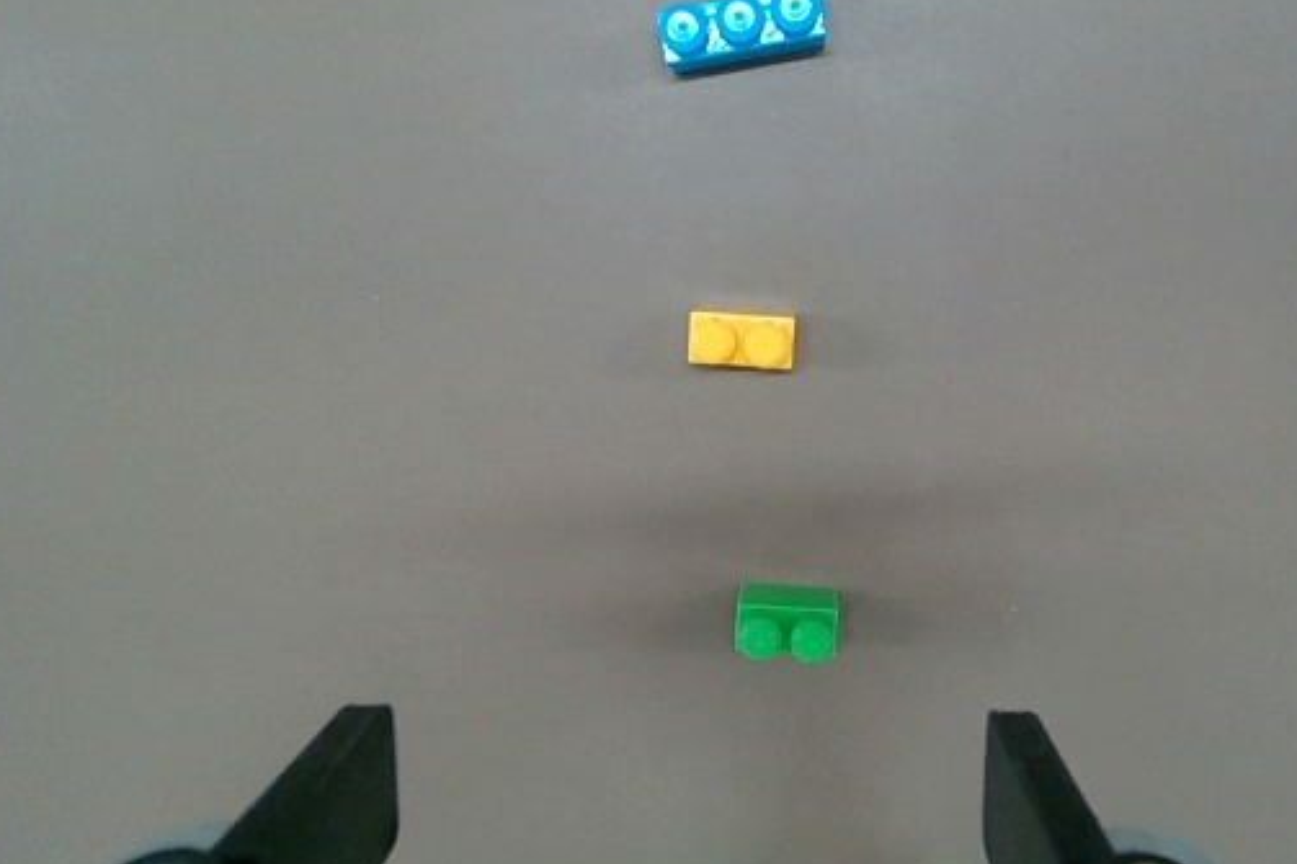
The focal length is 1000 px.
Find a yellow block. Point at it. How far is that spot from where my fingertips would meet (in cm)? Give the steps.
Where the fingertips would meet: at (695, 732), depth ≈ 16.4 cm
Yellow block: at (725, 341), depth ≈ 59.3 cm
Forward = object depth − fingertip depth = 59.3 − 16.4 = 42.9 cm
Right of the fingertips ≈ -0.9 cm
Down from the fingertips ≈ -7.0 cm
Straight-line distance = √(forward² + right² + down²) = √(42.9² + (-0.9)² + (-7.0)²) = 43.5 cm
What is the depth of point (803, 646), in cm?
61.3
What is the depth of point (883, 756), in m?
0.670
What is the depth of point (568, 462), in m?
0.647
